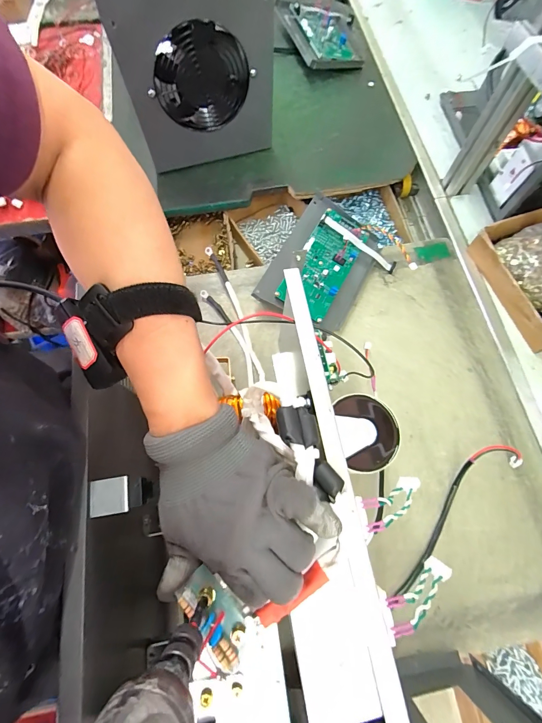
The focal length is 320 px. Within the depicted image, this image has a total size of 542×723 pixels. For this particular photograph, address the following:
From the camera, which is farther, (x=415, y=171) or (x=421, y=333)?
(x=415, y=171)

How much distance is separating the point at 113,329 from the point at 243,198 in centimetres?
51.0

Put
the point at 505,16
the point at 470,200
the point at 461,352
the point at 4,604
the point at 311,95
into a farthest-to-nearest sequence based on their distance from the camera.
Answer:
the point at 505,16, the point at 311,95, the point at 470,200, the point at 461,352, the point at 4,604

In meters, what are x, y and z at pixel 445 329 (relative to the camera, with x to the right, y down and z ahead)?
(0.291, -0.053, 0.537)

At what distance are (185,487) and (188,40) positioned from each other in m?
0.601

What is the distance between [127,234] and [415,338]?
47.0cm

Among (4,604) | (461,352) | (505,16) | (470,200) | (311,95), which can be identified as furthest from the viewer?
(505,16)

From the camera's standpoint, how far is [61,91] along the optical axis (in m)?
0.184

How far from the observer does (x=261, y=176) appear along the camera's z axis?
2.085 ft

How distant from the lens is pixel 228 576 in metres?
0.213

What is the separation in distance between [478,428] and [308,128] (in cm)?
66.6

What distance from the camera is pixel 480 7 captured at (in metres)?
0.842

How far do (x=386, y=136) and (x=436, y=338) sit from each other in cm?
44.5

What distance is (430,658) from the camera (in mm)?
395

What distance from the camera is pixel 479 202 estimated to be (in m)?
0.607

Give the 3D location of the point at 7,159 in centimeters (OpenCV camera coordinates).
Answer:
(-13.4, -10.3, 16.4)

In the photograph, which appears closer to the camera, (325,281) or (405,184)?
(325,281)

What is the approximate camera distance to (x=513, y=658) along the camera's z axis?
0.447 metres

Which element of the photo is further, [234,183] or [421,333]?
[234,183]

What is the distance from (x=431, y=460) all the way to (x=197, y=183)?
637 millimetres

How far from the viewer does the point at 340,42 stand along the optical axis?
727mm

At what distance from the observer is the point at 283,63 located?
2.482 feet

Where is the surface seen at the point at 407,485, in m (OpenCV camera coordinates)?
(0.147, 0.133, 0.346)
